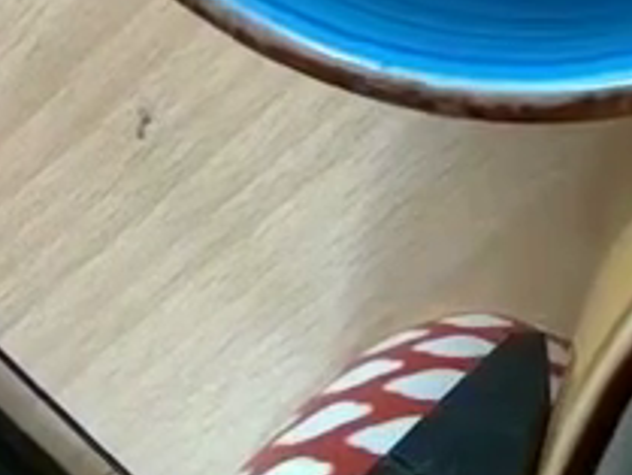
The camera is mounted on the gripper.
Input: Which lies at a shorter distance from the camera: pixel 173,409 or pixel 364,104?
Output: pixel 364,104
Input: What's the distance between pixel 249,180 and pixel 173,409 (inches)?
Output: 2.2
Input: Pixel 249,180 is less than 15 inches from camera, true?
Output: yes
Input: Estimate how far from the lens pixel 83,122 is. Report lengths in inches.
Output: 8.0
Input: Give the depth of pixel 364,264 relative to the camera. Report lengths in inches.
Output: 7.6
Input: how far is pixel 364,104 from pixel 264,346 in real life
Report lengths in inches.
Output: 2.2
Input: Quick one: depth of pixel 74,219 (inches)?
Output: 8.3
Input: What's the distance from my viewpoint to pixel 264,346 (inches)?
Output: 8.2
